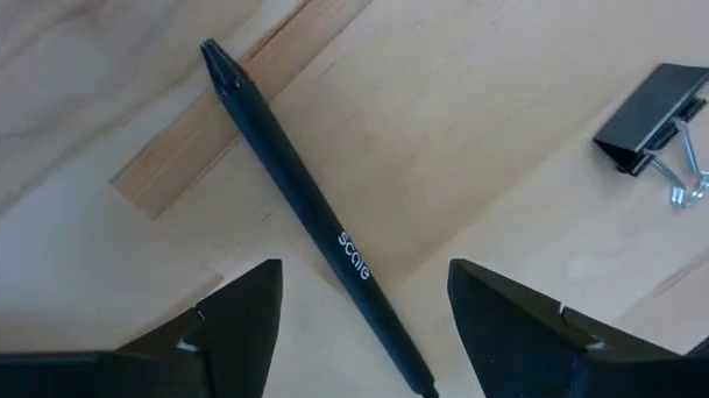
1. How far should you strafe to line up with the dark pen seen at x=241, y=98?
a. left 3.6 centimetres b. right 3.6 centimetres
a. left 3.6 centimetres
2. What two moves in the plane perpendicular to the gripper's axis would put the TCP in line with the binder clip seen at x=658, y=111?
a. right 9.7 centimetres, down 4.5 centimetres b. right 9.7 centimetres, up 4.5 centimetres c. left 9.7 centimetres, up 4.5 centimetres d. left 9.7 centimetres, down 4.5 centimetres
b. right 9.7 centimetres, up 4.5 centimetres
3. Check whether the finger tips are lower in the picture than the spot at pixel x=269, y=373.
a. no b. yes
a. no
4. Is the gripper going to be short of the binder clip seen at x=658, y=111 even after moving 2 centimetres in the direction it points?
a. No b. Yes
b. Yes
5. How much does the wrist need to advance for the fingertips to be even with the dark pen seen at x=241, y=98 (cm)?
0.8 centimetres
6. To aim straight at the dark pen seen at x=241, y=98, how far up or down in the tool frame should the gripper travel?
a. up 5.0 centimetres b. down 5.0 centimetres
a. up 5.0 centimetres
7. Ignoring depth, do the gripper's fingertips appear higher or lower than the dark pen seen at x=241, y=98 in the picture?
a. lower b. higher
a. lower
